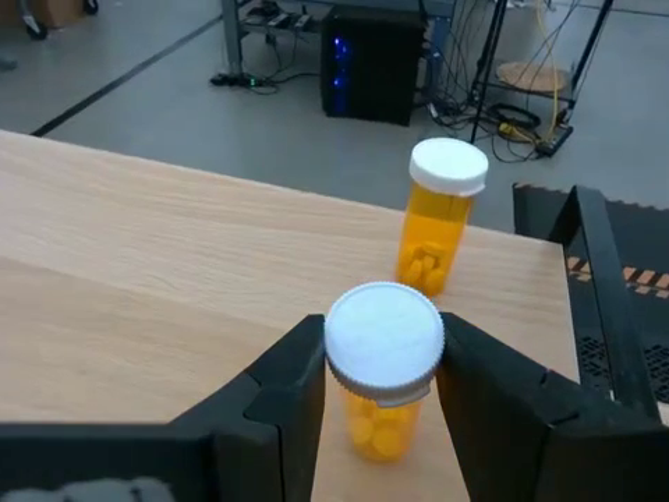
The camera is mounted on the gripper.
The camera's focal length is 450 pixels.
Can you tell how far the point at (623,133) is from the camera (feet)? Round it.

8

The orange bottle at (385,367): more than 0.37 feet from the lens or not? Write 1 for yes and 0 for no.

0

Range to the point at (135,69) (feet)? Round it.

9

In this photo, does the point at (318,137) lie less than 20 feet from the point the shot was taken from? Write 1 for yes and 0 for no.

1

What distance separates the point at (541,77) from the camera (feet)? Round it.

8

